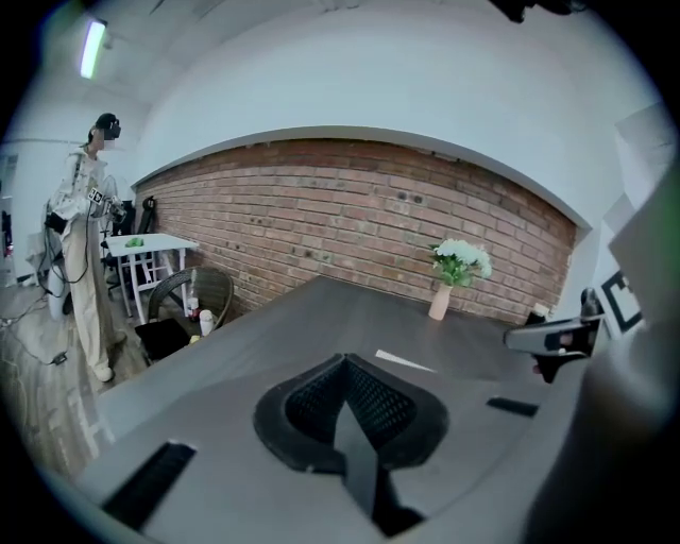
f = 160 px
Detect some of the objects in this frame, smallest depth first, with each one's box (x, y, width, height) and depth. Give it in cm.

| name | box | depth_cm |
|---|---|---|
| white flower bouquet | [430, 238, 62, 49] | 44.3 |
| pink vase | [428, 284, 24, 37] | 52.7 |
| white cup | [199, 309, 16, 28] | 65.0 |

